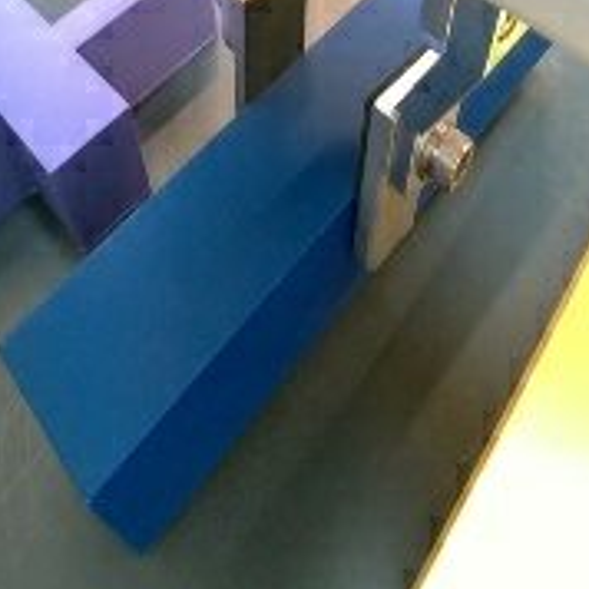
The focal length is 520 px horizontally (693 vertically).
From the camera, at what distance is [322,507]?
0.462ft

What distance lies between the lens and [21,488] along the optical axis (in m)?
0.144

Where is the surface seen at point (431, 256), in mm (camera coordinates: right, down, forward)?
(46, -10, 175)

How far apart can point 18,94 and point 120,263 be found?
70 mm

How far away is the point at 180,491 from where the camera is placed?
144 millimetres

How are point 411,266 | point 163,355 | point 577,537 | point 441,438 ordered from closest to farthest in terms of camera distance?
point 577,537 → point 163,355 → point 441,438 → point 411,266

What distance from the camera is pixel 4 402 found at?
0.510ft

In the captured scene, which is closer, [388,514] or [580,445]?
[580,445]

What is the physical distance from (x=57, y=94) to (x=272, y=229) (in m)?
0.085

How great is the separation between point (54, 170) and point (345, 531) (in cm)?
11.5

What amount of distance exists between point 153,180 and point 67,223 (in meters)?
0.033

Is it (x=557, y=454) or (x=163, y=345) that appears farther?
(x=163, y=345)

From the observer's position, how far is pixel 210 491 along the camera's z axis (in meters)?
0.143

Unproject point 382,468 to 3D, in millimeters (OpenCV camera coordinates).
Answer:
(24, 36, 145)

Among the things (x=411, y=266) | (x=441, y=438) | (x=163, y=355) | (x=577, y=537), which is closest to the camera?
(x=577, y=537)

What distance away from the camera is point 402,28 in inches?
6.72

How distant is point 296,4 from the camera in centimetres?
16.3

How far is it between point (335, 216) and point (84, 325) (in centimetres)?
6.9

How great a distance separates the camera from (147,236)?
14.2 centimetres

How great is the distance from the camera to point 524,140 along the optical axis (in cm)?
19.6

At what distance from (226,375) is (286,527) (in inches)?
1.37

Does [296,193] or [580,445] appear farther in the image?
[296,193]

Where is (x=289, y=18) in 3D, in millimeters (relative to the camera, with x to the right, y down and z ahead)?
(-2, -66, 164)
